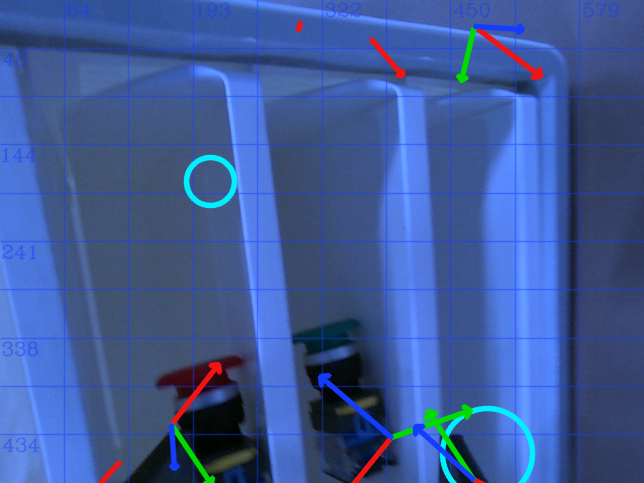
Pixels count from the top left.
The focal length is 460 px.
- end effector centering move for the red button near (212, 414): 4.6 cm to the left, then 0.6 cm up
